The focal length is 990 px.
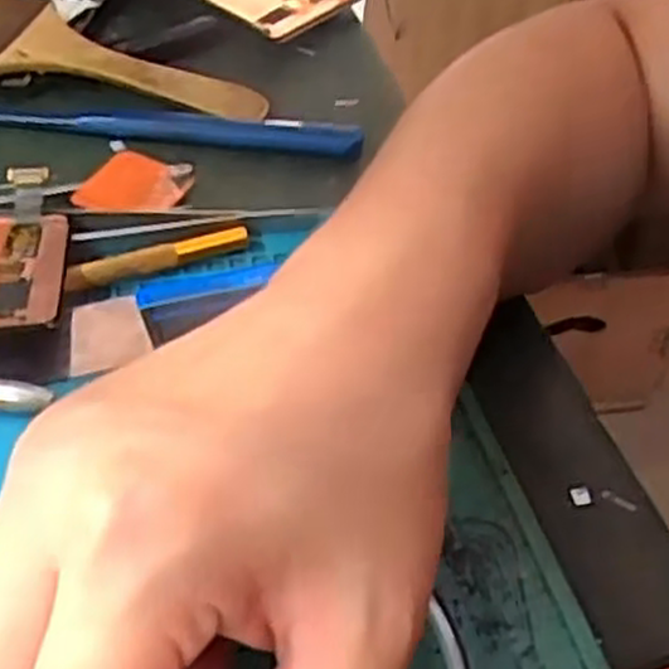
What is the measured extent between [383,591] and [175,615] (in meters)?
0.040

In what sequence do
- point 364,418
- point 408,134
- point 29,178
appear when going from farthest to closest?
1. point 29,178
2. point 408,134
3. point 364,418

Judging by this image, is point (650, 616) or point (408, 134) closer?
point (650, 616)

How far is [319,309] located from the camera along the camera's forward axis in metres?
0.203

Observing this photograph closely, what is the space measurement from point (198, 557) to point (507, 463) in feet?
0.479

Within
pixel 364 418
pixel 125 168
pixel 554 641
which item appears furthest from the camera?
pixel 125 168

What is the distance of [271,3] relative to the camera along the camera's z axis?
0.462 metres

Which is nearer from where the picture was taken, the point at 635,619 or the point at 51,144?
the point at 635,619

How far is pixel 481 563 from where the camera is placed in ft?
0.857

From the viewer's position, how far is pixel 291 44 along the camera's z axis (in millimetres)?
448

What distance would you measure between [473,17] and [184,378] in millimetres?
1246

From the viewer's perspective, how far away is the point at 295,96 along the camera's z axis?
435mm

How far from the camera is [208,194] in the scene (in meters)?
0.375

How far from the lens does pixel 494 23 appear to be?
1352 millimetres

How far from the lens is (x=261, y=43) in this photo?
0.446 meters

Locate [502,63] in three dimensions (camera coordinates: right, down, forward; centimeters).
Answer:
(5.8, -9.3, 33.7)

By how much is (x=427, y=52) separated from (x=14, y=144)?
1.034 m

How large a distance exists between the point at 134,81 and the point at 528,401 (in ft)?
0.715

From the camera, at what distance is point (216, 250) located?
338 mm

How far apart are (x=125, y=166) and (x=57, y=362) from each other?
101mm

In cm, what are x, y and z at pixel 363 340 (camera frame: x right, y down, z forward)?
(0.6, 0.1, 19.7)

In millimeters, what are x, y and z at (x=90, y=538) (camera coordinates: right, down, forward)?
(-39, 32, 157)

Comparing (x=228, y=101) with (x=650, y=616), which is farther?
(x=228, y=101)
